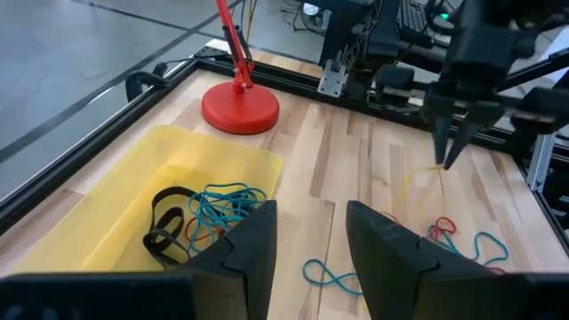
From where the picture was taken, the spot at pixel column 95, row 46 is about 253.1 cm away.
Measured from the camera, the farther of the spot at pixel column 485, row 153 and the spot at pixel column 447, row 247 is the spot at pixel column 485, row 153.
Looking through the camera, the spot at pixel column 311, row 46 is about 311.0 cm away.
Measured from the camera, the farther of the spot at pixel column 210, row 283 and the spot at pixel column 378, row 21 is the spot at pixel column 378, row 21.
